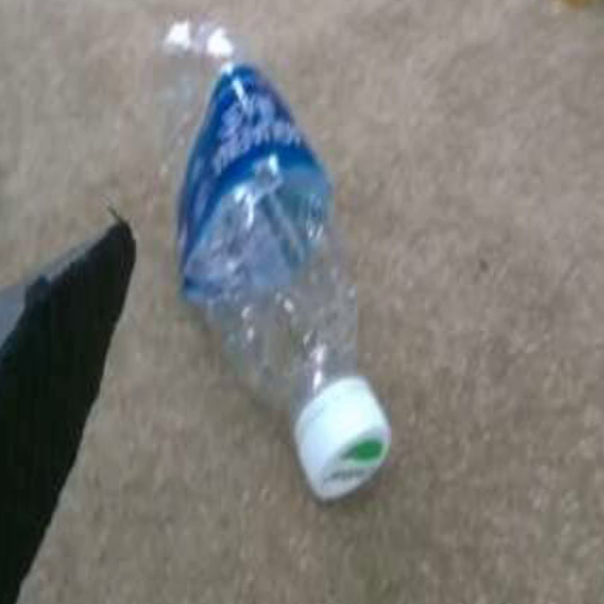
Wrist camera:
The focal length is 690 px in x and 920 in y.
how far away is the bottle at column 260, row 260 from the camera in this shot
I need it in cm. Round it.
roughly 28 cm
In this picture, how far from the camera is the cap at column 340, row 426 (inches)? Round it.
roughly 9 in
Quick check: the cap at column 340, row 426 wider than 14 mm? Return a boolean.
true
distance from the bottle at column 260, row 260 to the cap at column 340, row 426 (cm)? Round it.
roughly 7 cm
